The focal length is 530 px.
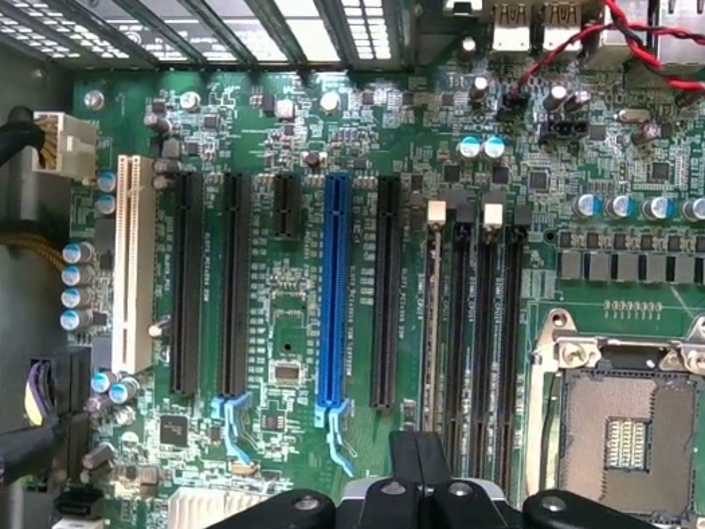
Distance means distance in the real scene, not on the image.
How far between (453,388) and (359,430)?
4.2cm

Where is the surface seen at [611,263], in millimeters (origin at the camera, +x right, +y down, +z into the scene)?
(99, 0, 198)

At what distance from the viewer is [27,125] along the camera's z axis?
0.176 metres

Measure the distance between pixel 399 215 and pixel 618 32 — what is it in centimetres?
9.8

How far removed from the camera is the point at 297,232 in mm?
213

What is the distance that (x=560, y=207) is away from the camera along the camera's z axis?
20.2 centimetres

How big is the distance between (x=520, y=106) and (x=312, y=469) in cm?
16.3

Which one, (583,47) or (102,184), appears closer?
(583,47)

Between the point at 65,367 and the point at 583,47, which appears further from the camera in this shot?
the point at 65,367

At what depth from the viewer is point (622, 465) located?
201 mm

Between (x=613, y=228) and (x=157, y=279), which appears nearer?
(x=613, y=228)

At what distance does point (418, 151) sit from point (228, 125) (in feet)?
0.257

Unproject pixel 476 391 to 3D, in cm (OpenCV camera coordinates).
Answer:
(4.9, 5.0, 20.8)

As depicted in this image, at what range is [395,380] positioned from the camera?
0.697 ft

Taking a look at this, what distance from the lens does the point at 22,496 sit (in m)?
0.223

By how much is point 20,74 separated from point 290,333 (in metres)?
0.146

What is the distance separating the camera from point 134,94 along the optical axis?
22.1 centimetres

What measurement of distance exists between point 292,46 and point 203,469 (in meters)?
0.173

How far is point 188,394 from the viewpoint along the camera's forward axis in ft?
0.709

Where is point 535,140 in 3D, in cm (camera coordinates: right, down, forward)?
(7.2, -4.9, 20.3)

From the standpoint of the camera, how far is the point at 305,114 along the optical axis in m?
0.214
